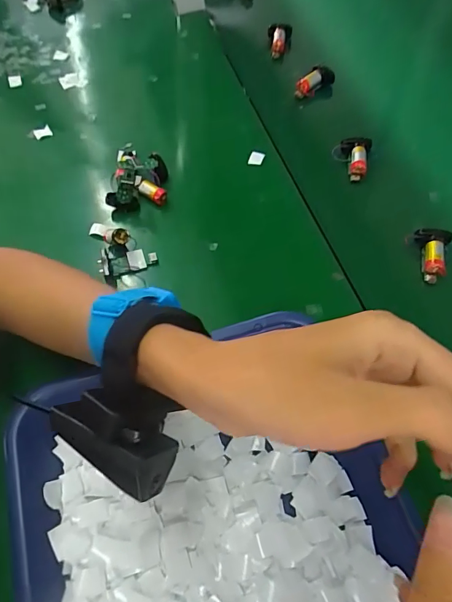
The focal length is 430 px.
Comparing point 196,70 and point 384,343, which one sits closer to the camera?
point 384,343

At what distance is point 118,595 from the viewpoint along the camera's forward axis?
0.270 m

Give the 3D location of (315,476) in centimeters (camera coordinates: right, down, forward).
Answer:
(6.6, 12.8, 31.1)

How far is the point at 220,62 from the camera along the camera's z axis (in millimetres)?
568

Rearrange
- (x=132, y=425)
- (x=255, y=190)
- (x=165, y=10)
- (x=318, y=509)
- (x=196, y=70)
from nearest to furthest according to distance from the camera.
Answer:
(x=132, y=425) → (x=318, y=509) → (x=255, y=190) → (x=196, y=70) → (x=165, y=10)

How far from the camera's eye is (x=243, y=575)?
0.908ft

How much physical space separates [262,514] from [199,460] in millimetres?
58

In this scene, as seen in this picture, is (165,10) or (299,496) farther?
(165,10)

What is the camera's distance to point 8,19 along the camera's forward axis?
2.085 ft

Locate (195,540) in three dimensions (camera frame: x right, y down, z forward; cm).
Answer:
(-2.0, 16.1, 28.7)

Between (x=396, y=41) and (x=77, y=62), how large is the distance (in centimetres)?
54.6

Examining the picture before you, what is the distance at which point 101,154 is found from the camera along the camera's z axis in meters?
0.497

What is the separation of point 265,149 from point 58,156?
9.52 inches

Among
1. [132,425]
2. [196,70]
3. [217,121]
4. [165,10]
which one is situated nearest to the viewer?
[132,425]

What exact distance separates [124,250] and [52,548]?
25.0 centimetres

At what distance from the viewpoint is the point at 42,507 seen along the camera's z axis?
0.958ft

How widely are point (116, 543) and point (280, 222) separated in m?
0.329

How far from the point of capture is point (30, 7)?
0.675m

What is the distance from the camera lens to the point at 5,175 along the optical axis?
0.489m

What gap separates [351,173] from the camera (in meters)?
0.465

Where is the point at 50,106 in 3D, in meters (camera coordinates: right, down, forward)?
(-0.223, -0.247, 0.542)
